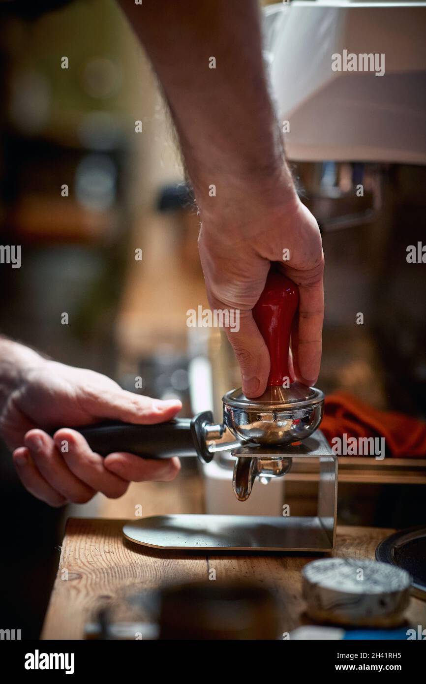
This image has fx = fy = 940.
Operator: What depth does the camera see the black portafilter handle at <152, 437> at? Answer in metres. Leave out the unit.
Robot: 0.669
